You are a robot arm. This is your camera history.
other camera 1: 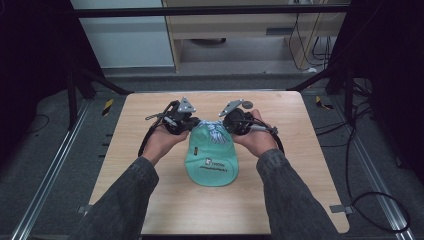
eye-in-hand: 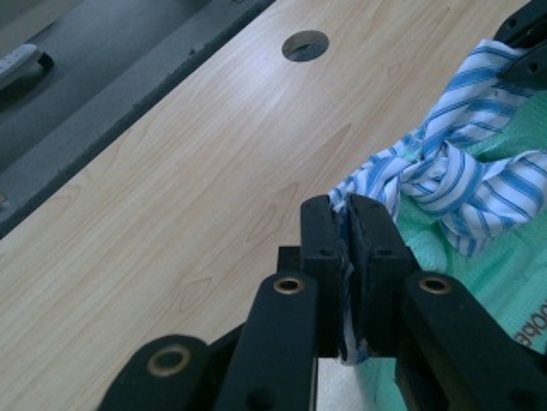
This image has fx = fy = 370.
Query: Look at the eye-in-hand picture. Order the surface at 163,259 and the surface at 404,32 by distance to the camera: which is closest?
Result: Looks like the surface at 163,259.
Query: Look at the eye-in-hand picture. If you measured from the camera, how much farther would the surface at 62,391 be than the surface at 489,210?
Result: Roughly 0.146 metres farther from the camera.
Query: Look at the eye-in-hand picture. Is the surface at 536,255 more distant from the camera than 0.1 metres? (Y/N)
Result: Y
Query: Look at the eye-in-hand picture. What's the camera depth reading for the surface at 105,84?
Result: I'd say 1.299 metres.
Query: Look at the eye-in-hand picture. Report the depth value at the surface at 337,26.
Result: 0.377 metres, roughly.
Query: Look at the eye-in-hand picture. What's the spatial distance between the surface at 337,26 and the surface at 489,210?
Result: Straight line: 0.320 metres.
